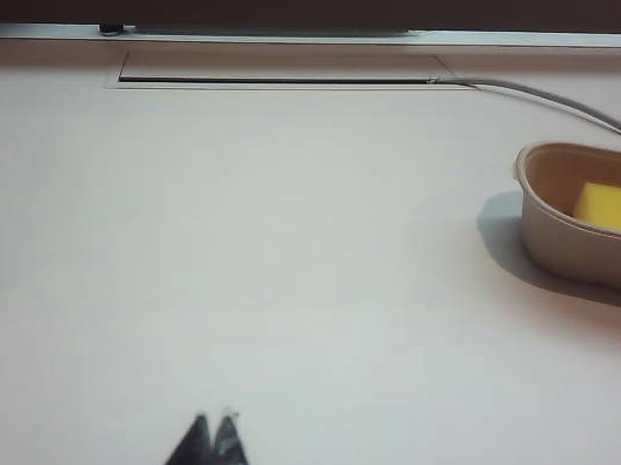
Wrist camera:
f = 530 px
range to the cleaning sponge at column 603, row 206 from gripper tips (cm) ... 32.3
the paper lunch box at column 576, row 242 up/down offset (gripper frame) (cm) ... 7.4 down
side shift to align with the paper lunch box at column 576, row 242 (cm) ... 18.0 right
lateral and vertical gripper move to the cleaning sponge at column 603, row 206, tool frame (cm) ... 21.3 right, 7.0 down
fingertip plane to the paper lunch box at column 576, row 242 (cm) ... 19.5
